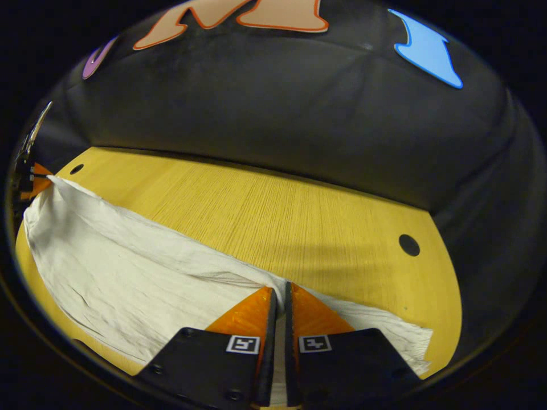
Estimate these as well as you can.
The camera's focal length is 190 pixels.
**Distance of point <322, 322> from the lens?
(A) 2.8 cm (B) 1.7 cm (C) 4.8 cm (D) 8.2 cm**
(D)

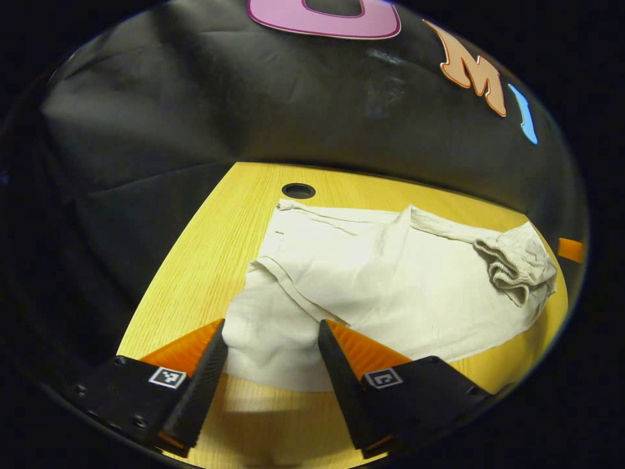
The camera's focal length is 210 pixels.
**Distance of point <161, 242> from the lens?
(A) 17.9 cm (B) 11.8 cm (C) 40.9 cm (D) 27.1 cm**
(C)

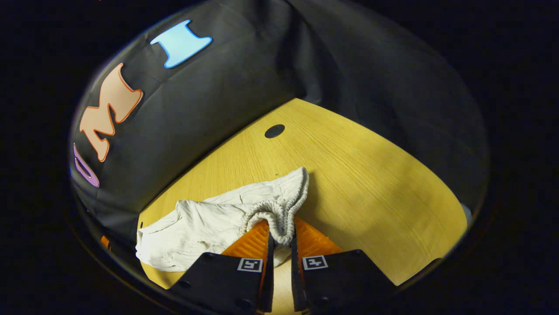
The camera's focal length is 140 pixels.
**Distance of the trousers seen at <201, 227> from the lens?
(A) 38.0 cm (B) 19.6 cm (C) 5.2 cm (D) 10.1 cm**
(B)

